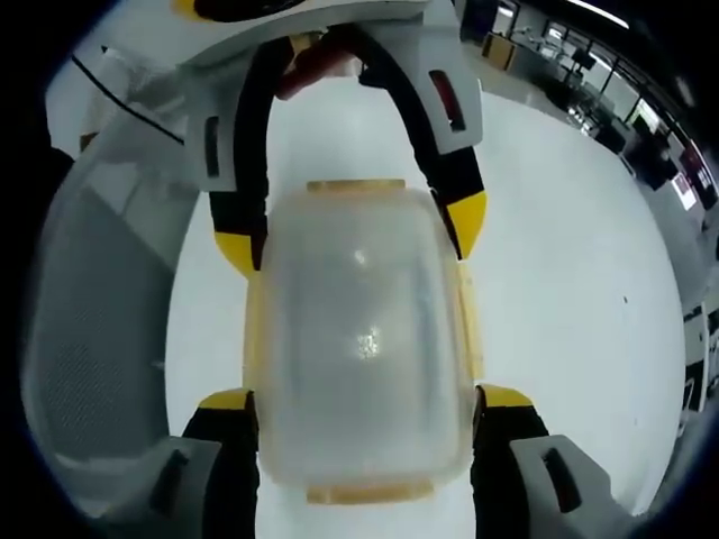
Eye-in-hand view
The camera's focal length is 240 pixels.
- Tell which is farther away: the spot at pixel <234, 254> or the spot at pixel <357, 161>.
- The spot at pixel <357, 161>.
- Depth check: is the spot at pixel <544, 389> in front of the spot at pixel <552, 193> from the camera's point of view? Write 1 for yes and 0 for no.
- 1
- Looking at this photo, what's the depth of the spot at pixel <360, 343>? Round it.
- 6 in.
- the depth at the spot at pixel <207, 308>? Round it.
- 7 in.
